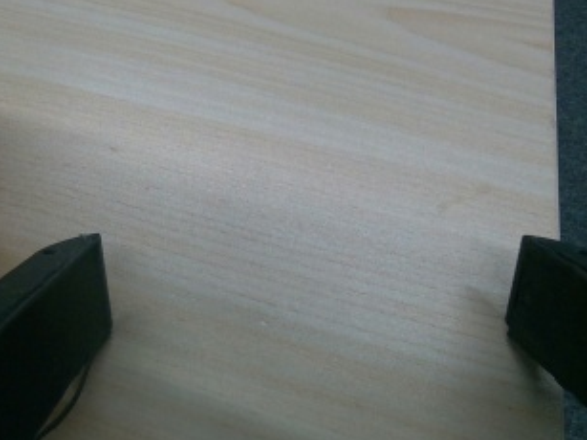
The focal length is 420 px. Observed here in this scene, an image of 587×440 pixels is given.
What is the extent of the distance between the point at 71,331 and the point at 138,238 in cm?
4.1

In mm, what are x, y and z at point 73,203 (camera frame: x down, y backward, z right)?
(-5, -112, -61)

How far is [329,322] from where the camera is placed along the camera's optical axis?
10.1 centimetres

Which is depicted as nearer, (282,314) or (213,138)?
(282,314)

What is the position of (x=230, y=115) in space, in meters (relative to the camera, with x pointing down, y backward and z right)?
(-0.032, -0.128, -0.020)

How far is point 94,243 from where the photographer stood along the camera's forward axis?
0.252ft

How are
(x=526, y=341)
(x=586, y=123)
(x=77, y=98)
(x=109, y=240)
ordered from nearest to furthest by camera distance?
1. (x=526, y=341)
2. (x=109, y=240)
3. (x=77, y=98)
4. (x=586, y=123)

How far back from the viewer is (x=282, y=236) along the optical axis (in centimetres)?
11.0

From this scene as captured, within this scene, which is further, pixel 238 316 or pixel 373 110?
pixel 373 110

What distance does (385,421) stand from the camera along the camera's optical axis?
0.302 ft

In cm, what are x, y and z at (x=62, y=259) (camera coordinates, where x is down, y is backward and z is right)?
(0.7, -7.0, -4.0)

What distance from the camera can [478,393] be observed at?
96 mm

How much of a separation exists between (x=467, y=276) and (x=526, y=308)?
0.99 inches

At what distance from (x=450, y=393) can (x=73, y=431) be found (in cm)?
8.4

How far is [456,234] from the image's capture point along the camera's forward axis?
0.113 meters

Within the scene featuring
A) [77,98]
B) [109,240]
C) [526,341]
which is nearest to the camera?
[526,341]

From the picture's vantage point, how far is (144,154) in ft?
0.394

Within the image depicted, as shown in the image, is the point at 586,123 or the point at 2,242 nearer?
the point at 2,242

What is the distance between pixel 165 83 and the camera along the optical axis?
0.436 ft

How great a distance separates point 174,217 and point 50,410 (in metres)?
0.057

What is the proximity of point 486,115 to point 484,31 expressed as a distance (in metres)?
0.039

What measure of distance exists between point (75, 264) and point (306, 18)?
0.394ft

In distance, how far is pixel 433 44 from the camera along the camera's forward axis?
0.145 metres
